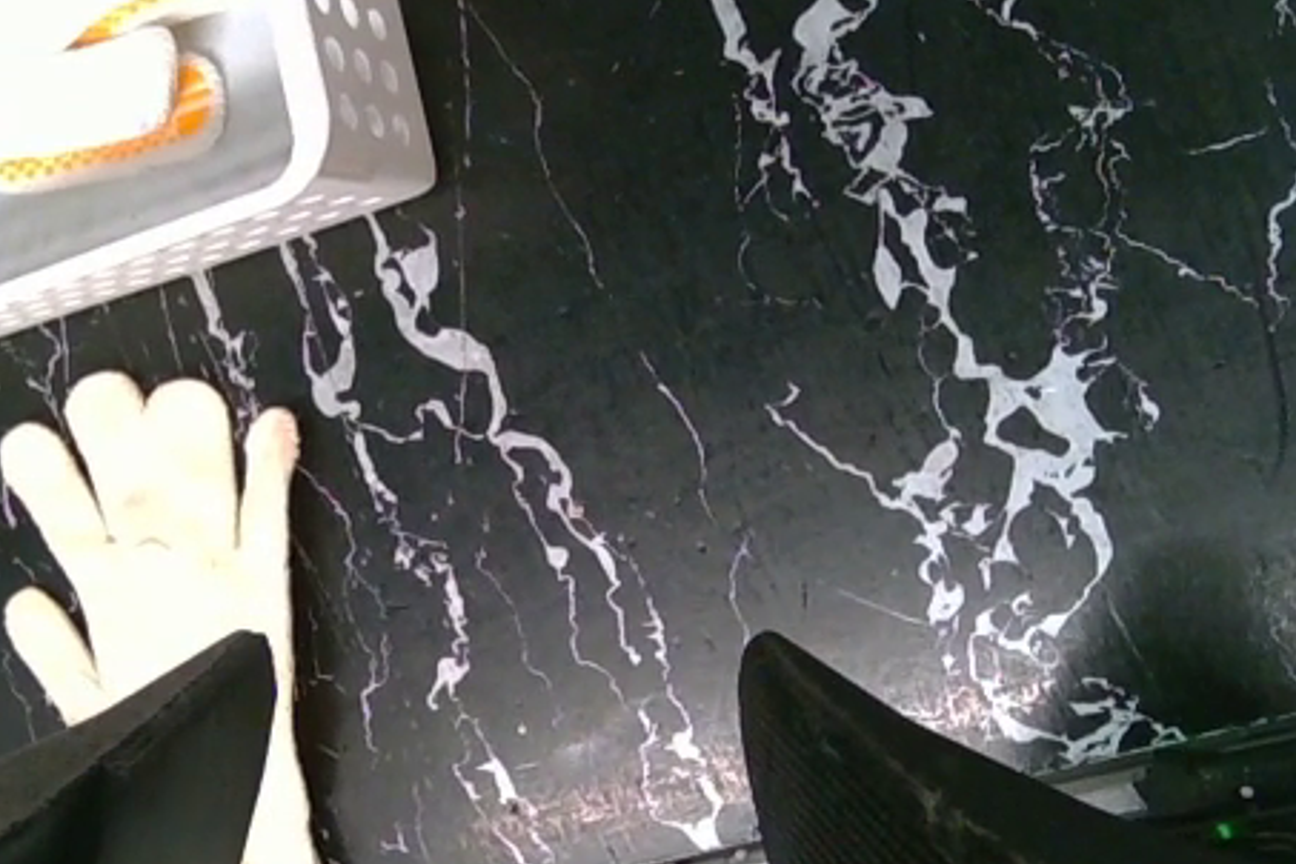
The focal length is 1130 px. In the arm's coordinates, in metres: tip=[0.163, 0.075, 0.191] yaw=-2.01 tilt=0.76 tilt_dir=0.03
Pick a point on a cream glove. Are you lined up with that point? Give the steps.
Cream glove: at (175, 565)
Going straight down, the gripper lands at: (778, 464)
Offset right in the image ≈ -0.205 m
Offset up in the image ≈ -0.048 m
Image right, in the arm's axes = (cos(yaw), sin(yaw)) = (cos(-2.01), sin(-2.01)) = (-0.425, -0.905)
Image up, in the arm's axes = (-sin(yaw), cos(yaw)) = (0.905, -0.425)
Move = offset right * image right + offset up * image up = -0.205 * (-0.425, -0.905) + (-0.048) * (0.905, -0.425) = (0.044, 0.206) m
New position = tip + move = (0.163, 0.075) + (0.044, 0.206) = (0.207, 0.281) m
Distance to move = sqrt(0.044^2 + 0.206^2) = 0.211 m
Lined up (within 0.02 m)? 0.211 >= 0.02, so no
